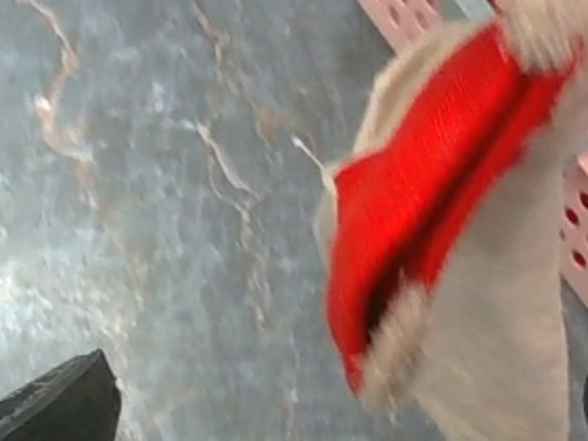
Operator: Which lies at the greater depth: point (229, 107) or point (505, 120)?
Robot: Point (229, 107).
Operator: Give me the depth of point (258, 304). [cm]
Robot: About 36.2 centimetres.
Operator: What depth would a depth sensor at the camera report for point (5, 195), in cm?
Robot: About 36.5 centimetres.
